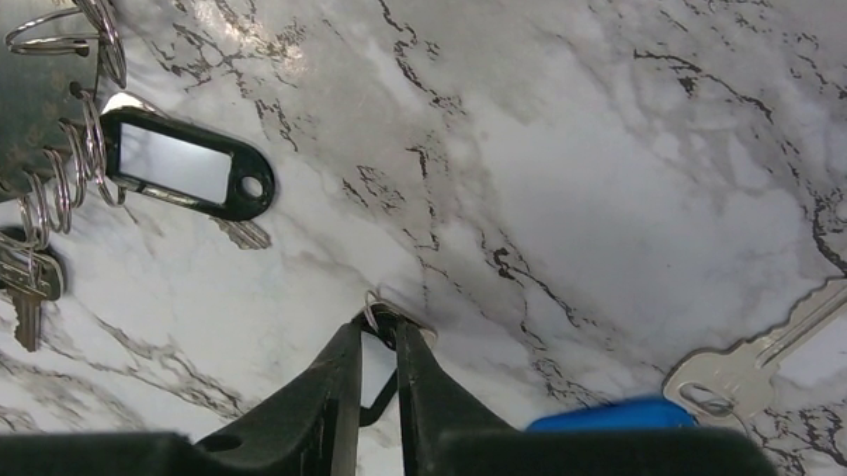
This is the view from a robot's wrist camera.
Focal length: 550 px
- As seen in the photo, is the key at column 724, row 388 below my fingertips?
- Yes.
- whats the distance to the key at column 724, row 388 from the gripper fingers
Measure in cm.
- Approximately 9.2 centimeters.
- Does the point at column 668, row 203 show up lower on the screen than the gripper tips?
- No.
